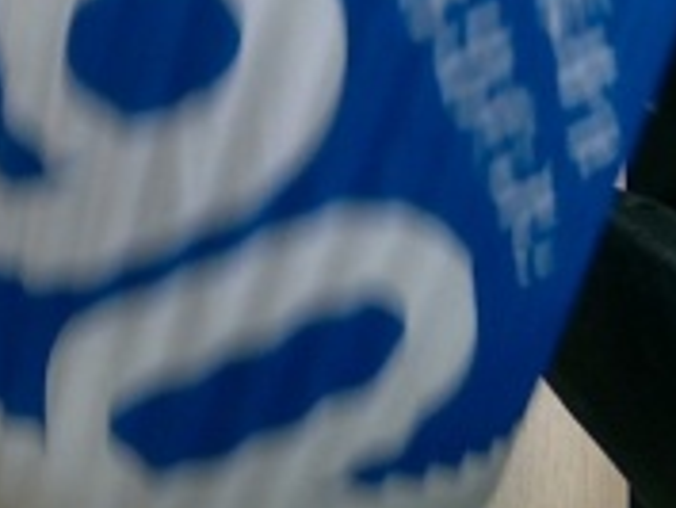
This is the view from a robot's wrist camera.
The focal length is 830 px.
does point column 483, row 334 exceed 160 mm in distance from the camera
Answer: no
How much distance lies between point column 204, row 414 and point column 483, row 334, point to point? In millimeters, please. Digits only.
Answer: 23
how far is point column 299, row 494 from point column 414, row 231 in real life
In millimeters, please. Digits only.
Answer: 22
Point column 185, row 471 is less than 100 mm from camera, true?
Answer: yes
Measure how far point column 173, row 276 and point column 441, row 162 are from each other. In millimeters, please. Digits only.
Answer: 21
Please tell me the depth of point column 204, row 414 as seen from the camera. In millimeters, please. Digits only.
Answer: 61
